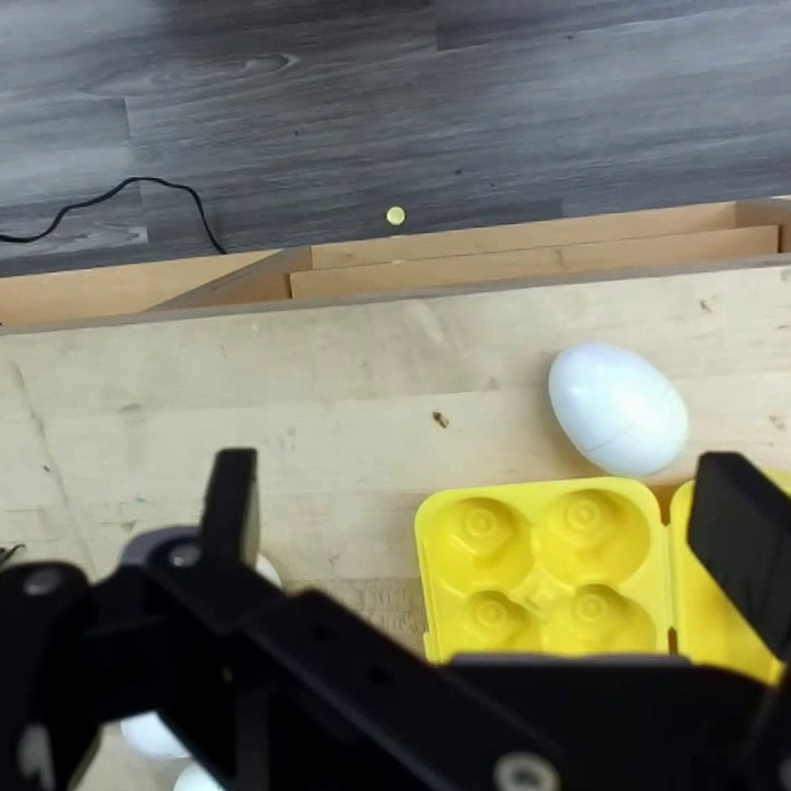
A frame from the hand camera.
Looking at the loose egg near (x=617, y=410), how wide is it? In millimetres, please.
around 62mm

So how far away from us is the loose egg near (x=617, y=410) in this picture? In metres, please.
around 0.316m

